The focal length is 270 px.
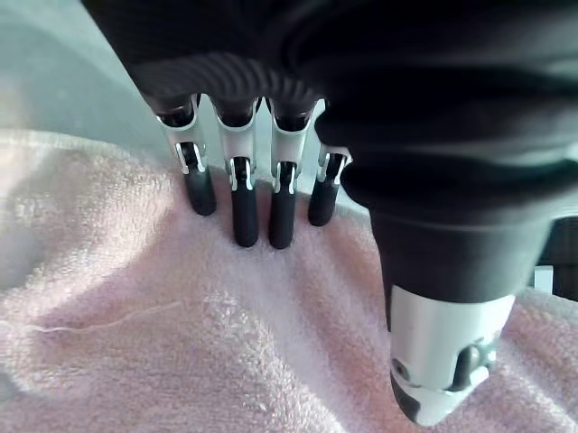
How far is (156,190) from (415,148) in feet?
0.393

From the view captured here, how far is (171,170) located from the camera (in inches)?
5.36

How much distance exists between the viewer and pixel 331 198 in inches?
5.22

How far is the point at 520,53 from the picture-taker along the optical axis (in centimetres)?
3.8

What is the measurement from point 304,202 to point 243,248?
0.130 ft

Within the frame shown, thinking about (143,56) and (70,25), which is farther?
(70,25)

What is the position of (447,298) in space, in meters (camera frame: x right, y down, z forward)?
(0.037, 0.018, 0.065)

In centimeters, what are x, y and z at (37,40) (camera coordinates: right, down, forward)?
(-13.5, -9.6, 13.7)

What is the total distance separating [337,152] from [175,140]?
7.0 cm

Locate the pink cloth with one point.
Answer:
[181, 343]

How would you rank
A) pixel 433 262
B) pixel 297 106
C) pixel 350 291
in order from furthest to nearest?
pixel 350 291
pixel 297 106
pixel 433 262

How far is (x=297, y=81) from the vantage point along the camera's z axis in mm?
69

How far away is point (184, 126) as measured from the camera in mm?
111

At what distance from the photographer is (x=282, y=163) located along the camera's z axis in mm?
121

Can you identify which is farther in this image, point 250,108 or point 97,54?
point 97,54

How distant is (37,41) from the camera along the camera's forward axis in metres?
0.137

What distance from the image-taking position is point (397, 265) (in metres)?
0.070

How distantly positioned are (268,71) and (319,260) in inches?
3.59
